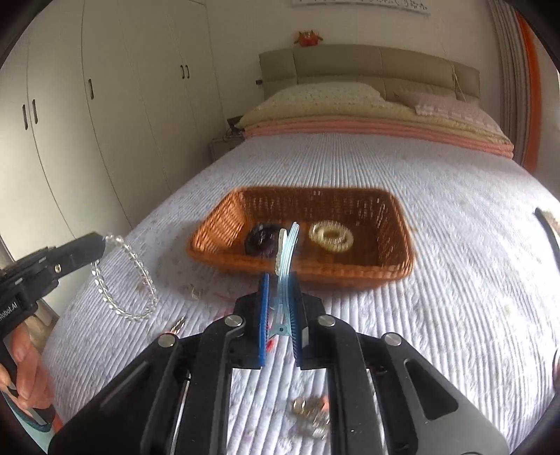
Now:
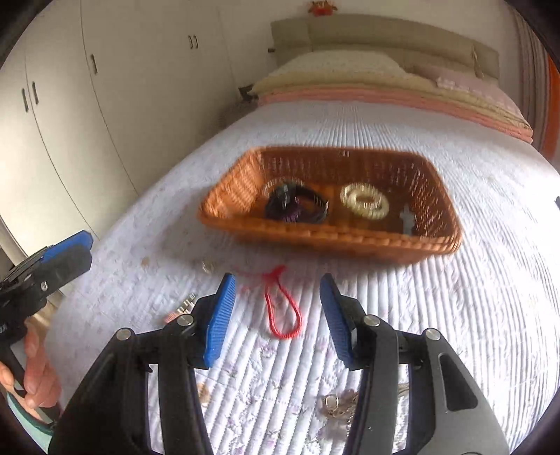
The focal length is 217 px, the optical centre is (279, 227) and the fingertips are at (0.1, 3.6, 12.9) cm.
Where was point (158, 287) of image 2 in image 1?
[152, 309]
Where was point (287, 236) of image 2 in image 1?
[261, 269]
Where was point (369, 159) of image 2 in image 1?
[339, 197]
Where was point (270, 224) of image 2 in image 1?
[246, 258]
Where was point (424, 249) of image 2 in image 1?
[376, 277]
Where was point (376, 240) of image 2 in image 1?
[333, 271]
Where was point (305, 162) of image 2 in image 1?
[281, 201]
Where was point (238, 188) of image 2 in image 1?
[221, 224]
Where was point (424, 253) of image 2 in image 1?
[379, 281]
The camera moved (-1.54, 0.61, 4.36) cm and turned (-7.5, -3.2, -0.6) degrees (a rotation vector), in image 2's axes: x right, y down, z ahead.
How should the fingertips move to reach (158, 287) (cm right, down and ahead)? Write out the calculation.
In image 1: (152, 309)
Lens distortion: too large to triangulate
Estimated depth ~ 23.9 cm
Right of the camera ~ -15.5 cm
Down from the camera ~ 7.6 cm
From the fingertips = (right, down, depth) - fingertips = (-15.5, 7.6, 23.9) - (0.1, 3.6, 12.9) = (-15.6, 4.0, 11.0) cm
Would closing now pinch that exact spot? no
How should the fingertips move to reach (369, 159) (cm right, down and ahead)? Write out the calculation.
In image 1: (339, 197)
Lens distortion: too large to triangulate
Estimated depth ~ 28.6 cm
Right of the camera ~ 13.3 cm
Down from the camera ~ -10.0 cm
From the fingertips = (right, down, depth) - fingertips = (13.3, -10.0, 28.6) - (0.1, 3.6, 12.9) = (13.2, -13.6, 15.7) cm
Would closing now pinch that exact spot? no
